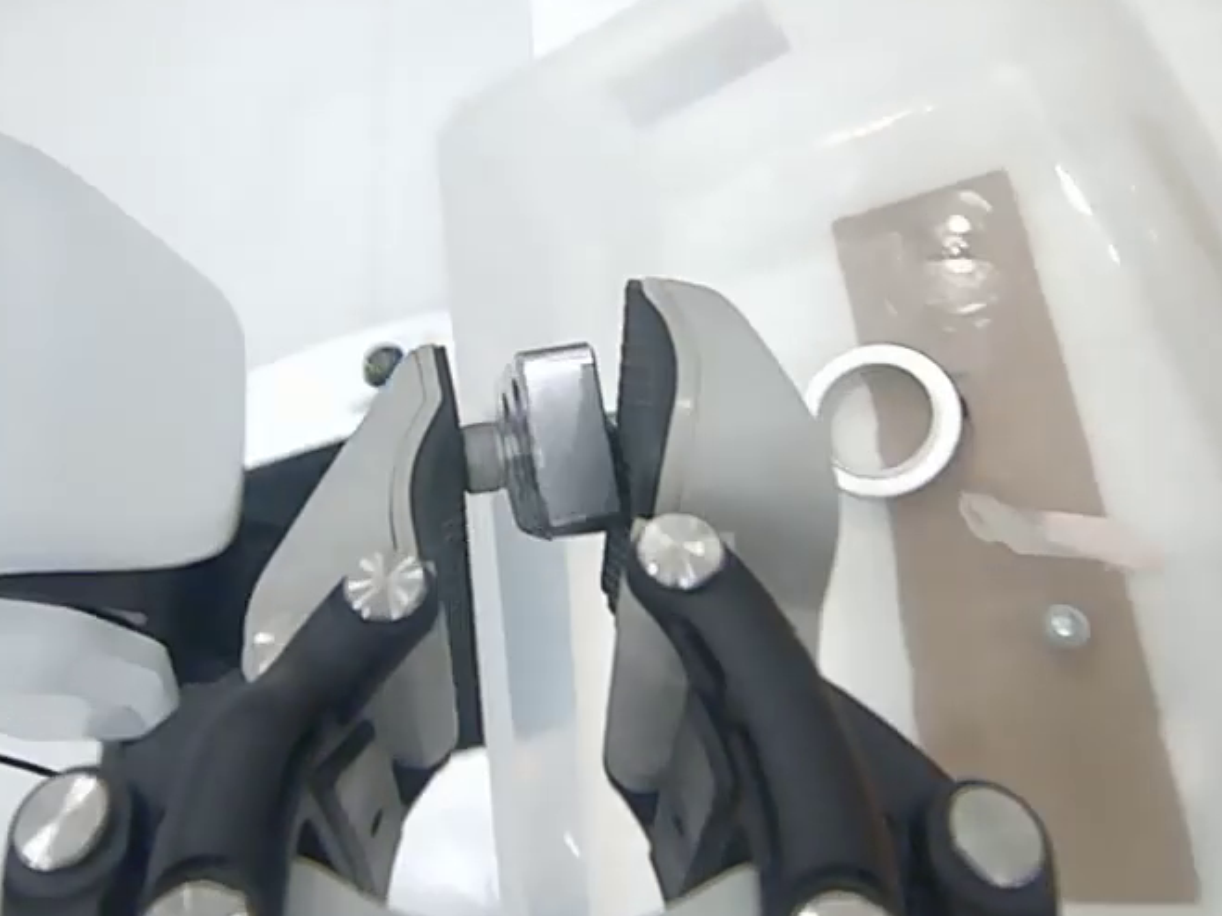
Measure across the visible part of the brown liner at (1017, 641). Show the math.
True size ≈ 21.5 cm
Endpoints: (903, 199), (1085, 900)
Size in the image = sqrt((1085 - 903)^2 + (900 - 199)^2) = 724 px
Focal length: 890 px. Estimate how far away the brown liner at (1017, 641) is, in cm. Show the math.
Depth = focal length * true size / size in the image = 890 * 21.5 / 724 = 26.4 cm
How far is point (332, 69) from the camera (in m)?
1.806
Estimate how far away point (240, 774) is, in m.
0.070
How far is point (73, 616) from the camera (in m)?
0.384
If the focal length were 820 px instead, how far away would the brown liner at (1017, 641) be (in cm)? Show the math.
Depth = focal length * true size / size in the image = 820 * 21.5 / 724 = 24.4 cm
